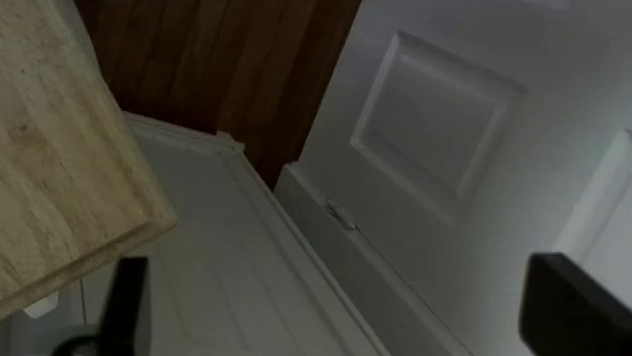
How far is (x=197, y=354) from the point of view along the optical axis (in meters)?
0.635

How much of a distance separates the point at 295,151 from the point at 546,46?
661 millimetres

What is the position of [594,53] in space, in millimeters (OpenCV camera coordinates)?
(336, -152, 925)

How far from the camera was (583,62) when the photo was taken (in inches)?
36.84

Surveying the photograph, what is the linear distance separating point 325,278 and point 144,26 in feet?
2.105

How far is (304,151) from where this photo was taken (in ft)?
5.068

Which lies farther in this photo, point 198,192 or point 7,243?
point 198,192

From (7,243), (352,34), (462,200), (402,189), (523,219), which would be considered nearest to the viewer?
(7,243)

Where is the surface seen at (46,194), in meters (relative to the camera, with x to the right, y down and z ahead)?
(-0.170, 0.010, 0.419)

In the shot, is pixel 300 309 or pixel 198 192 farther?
pixel 198 192

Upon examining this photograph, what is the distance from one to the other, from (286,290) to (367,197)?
42.0 cm

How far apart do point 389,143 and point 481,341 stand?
0.420m

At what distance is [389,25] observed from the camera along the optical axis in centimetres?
136.2

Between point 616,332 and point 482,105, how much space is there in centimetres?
96.9

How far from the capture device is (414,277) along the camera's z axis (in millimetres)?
1117

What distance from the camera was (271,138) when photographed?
1517mm

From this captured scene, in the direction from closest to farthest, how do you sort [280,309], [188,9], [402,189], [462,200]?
[280,309]
[462,200]
[402,189]
[188,9]

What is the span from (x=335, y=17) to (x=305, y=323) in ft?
2.648

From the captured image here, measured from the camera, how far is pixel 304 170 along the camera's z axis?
1.521m

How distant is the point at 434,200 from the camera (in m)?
1.122

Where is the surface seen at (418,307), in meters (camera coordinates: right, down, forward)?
(0.151, 0.196, 1.079)

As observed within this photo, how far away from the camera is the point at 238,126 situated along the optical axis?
147.8 centimetres
